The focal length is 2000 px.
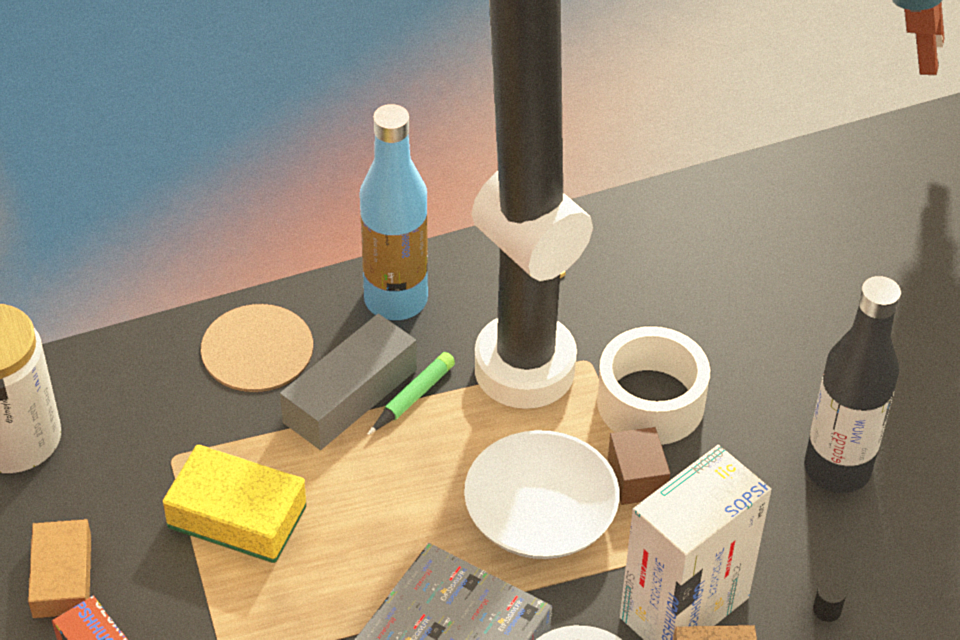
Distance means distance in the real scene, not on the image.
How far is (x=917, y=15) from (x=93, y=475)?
0.87 m

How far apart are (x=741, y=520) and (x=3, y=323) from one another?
0.63m

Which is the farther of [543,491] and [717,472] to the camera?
[543,491]

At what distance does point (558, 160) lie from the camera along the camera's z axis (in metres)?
1.60

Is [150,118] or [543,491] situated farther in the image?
[150,118]

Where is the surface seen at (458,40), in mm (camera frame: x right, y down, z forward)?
(-37, -479, 3434)

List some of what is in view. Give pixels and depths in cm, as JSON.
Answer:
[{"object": "sponge", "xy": [235, 503], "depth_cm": 168.0}, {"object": "bottle", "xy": [855, 394], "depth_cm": 164.6}]

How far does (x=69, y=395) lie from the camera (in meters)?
1.81

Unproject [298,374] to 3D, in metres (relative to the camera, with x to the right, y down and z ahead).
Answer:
(-0.165, 0.050, 1.823)

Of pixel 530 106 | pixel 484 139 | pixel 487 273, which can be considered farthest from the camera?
pixel 484 139

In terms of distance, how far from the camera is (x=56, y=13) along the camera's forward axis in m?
3.47

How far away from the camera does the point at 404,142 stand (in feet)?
5.67

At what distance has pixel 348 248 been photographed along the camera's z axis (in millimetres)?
3110

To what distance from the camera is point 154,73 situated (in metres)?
3.37

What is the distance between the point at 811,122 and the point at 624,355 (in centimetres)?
160.5

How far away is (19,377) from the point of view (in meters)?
1.66

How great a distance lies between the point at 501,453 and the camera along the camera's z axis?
1739 millimetres

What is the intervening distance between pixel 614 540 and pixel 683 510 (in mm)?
176
